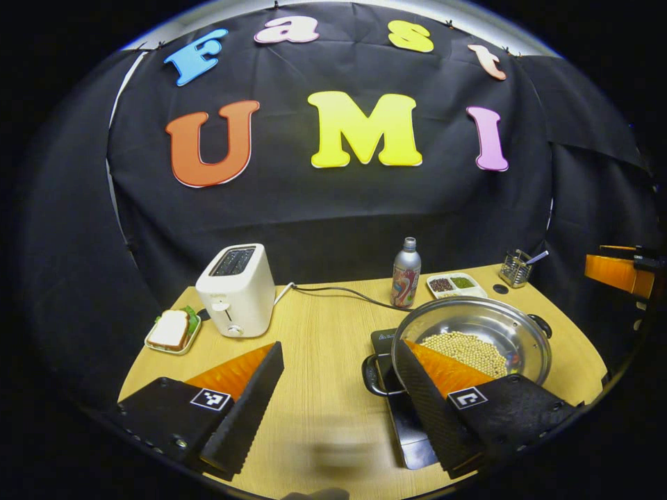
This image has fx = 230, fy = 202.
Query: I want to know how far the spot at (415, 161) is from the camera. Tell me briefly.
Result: Estimated at 59.7 centimeters.
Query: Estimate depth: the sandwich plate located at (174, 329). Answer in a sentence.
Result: The sandwich plate located at (174, 329) sits about 38.3 centimeters away.
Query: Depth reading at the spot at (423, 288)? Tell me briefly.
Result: Looks like 55.3 centimeters.
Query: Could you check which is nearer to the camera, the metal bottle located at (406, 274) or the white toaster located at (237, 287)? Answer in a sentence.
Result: The white toaster is closest.
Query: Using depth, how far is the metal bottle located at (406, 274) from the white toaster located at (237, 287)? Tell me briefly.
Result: Roughly 33.7 centimeters in a straight line.
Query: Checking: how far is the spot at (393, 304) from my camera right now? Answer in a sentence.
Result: Its depth is about 50.6 centimeters.
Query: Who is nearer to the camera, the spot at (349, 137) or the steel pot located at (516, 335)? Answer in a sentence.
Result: That would be the steel pot located at (516, 335).
